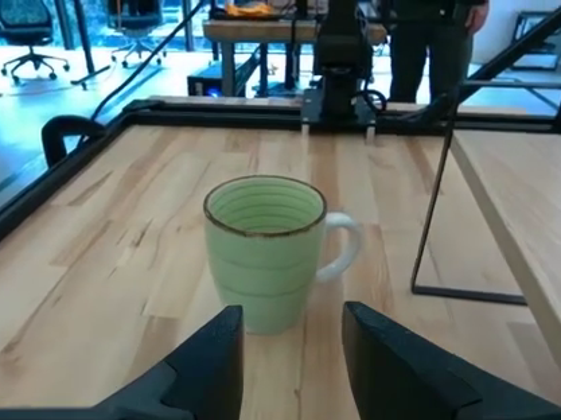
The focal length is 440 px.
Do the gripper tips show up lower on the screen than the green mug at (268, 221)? yes
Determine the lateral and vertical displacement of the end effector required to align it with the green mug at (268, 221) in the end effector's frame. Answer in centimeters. 0.3 right; 4.3 down
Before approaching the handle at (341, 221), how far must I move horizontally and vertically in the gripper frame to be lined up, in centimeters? 5.8 right; 4.1 down
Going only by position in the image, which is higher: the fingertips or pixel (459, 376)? the fingertips
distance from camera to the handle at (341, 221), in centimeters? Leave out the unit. 33.5
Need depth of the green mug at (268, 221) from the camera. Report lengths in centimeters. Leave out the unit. 34.4
